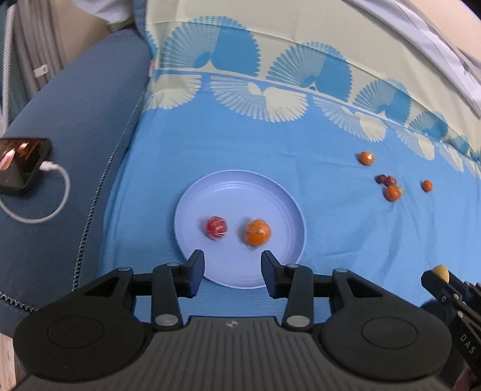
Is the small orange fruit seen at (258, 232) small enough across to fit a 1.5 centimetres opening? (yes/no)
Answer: No.
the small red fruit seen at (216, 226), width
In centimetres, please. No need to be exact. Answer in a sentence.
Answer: The real-world width of the small red fruit seen at (216, 226) is close to 3 centimetres.
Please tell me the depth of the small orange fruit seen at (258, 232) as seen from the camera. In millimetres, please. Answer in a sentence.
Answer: Along the camera's viewing axis, the small orange fruit seen at (258, 232) is 317 millimetres out.
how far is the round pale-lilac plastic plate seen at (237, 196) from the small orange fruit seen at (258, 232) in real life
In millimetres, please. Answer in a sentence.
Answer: From the small orange fruit seen at (258, 232) to the round pale-lilac plastic plate seen at (237, 196) it is 85 millimetres.
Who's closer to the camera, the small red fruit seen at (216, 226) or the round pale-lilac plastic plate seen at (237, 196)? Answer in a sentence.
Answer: Between the small red fruit seen at (216, 226) and the round pale-lilac plastic plate seen at (237, 196), the one that comes first in depth is the small red fruit.
